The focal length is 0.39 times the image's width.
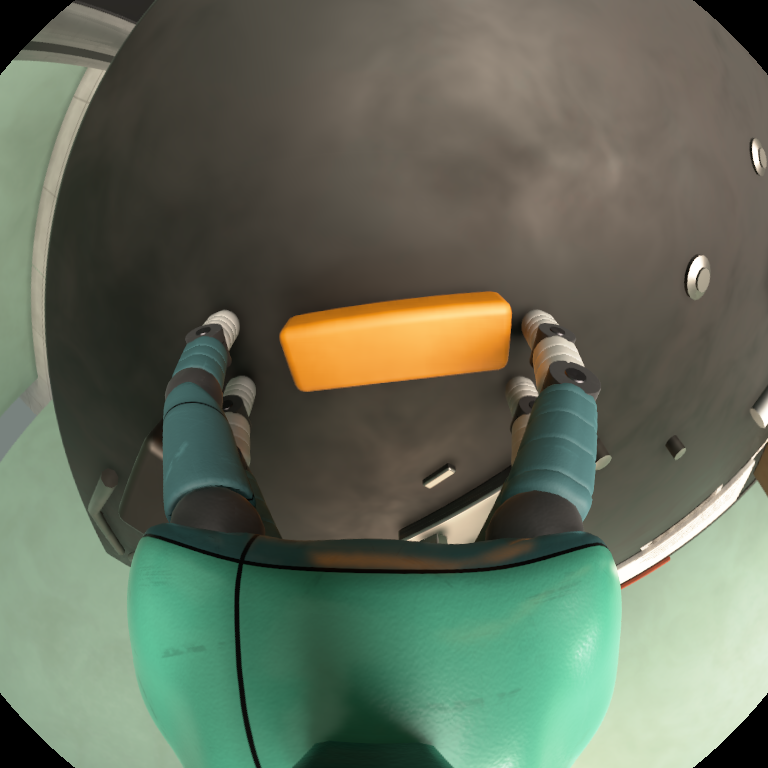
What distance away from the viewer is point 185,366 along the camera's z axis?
0.08 m

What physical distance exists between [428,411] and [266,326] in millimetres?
94

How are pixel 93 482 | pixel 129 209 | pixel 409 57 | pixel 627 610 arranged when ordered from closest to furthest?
pixel 409 57, pixel 129 209, pixel 93 482, pixel 627 610

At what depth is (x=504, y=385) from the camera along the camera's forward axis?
14.9 cm

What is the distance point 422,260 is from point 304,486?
0.555 feet

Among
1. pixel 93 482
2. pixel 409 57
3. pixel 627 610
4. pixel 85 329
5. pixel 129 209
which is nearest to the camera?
pixel 409 57

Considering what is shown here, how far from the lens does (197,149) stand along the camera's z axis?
0.08 metres

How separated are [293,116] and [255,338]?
102 mm

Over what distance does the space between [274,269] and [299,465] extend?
12.6 centimetres

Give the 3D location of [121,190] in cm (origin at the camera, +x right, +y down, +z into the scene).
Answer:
(-12.9, -9.5, 8.2)

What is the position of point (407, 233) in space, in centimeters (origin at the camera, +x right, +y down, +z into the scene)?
(0.9, -5.9, 10.7)

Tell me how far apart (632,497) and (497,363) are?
12.01 inches

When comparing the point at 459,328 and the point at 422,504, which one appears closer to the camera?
the point at 459,328

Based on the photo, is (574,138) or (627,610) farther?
(627,610)

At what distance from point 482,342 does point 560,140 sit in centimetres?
9.7

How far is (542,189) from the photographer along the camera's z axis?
0.09 metres

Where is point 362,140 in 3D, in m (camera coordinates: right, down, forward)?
(-0.008, -0.091, 0.085)

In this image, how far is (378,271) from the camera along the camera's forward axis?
0.12m

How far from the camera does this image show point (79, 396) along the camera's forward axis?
15.7cm

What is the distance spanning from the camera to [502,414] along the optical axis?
0.529 feet

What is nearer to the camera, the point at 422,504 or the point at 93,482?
the point at 422,504

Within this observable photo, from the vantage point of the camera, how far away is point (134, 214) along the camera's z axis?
3.58 inches

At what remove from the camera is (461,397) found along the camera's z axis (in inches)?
6.06
